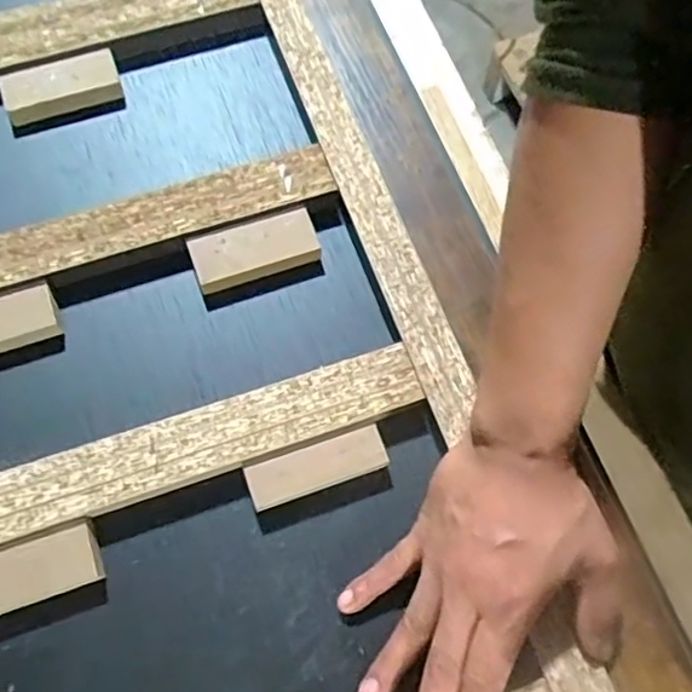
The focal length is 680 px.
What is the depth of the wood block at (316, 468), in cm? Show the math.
Endpoints: (248, 490), (384, 443)
Actual size ≈ 8.3 cm
Size in the image = √((384 - 248)² + (490 - 443)²) = 144 px
Distance = focal length · actual size / size in the image = 680 · 8.3 / 144 = 39.2 cm
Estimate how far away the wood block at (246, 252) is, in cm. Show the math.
Endpoints: (194, 270), (316, 233)
Actual size ≈ 8.3 cm
Size in the image = √((316 - 194)² + (270 - 233)²) = 127 px
Distance = focal length · actual size / size in the image = 680 · 8.3 / 127 = 44.4 cm
